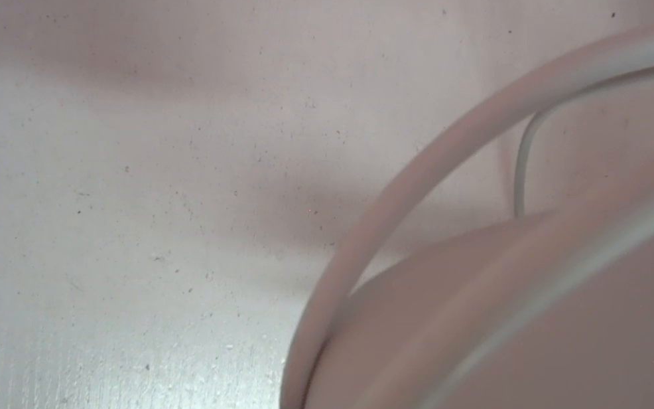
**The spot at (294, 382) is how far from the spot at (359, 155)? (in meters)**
0.108 meters

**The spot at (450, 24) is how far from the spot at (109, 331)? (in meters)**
0.176 meters

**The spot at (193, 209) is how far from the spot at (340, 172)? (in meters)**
0.060 meters

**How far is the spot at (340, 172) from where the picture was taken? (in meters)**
0.183 meters

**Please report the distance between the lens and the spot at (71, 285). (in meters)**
0.153 meters

